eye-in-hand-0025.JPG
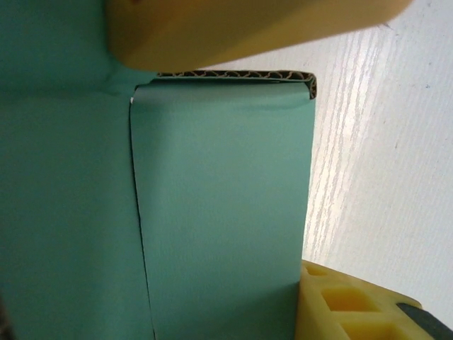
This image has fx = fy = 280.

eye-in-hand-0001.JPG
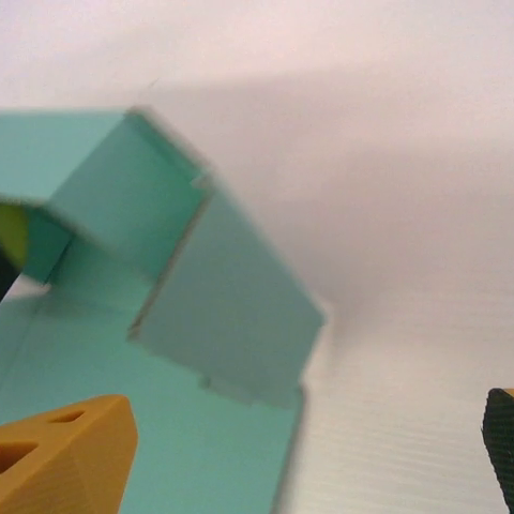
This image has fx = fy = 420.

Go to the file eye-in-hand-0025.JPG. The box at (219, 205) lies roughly 4.1 centimeters from the fingertips.
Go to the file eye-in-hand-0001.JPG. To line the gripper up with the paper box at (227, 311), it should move 2.6 centimeters to the left and 0.7 centimeters up.
